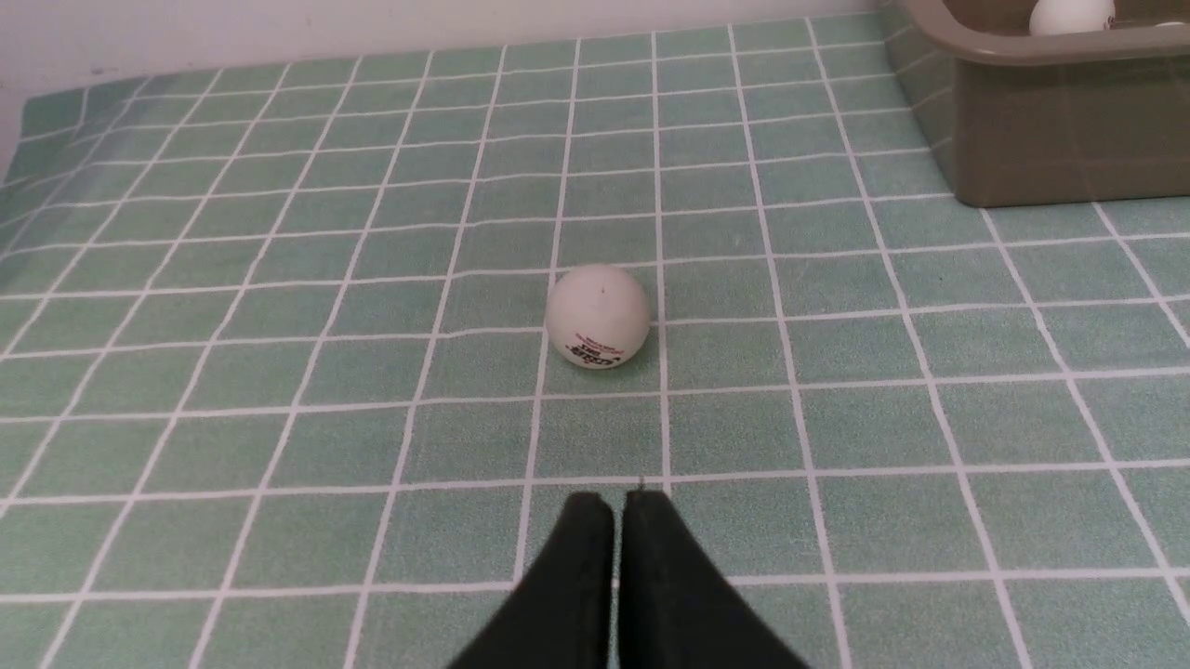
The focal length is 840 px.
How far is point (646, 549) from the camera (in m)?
0.10
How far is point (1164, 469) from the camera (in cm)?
27.9
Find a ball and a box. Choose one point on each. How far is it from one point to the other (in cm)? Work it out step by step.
Ball: at (597, 303), depth ≈ 30.8 cm
Box: at (1051, 114), depth ≈ 34.5 cm
Difference across the image ≈ 20.2 cm
Depth difference = 34.5 - 30.8 = 3.7 cm
Total distance = sqrt(difference across the image^2 + depth difference^2) = sqrt(20.2^2 + 3.7^2) = 20.5 cm
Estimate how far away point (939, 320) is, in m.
0.34
